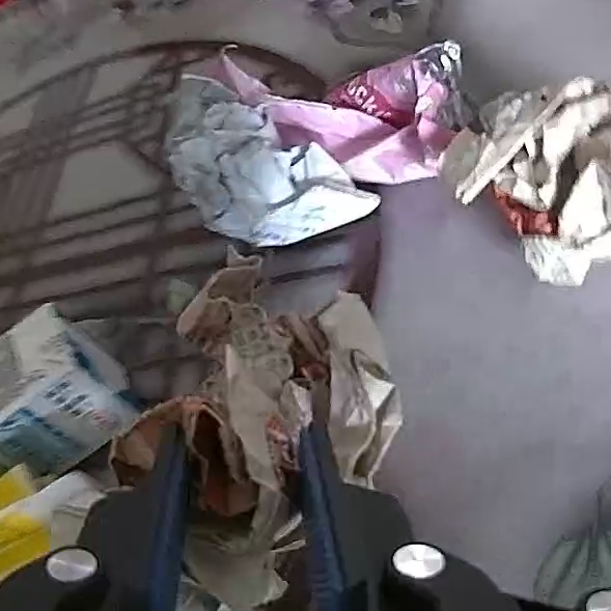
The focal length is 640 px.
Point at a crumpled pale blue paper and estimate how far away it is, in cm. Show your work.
Position in the image: (260, 176)
Edge pixels: (168, 122), (327, 231)
Apparent size = √((327 - 168)² + (231 - 122)²) = 193 px
True size ≈ 8.3 cm
Distance = focal length × true size / apparent size = 640 × 8.3 / 193 = 27.5 cm
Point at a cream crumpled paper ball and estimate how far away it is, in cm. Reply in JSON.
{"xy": [587, 176], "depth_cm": 17.7}
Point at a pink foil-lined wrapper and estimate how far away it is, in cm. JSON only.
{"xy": [395, 114], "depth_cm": 25.8}
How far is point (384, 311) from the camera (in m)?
0.245
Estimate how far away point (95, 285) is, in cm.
31.8
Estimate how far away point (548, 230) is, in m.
0.193
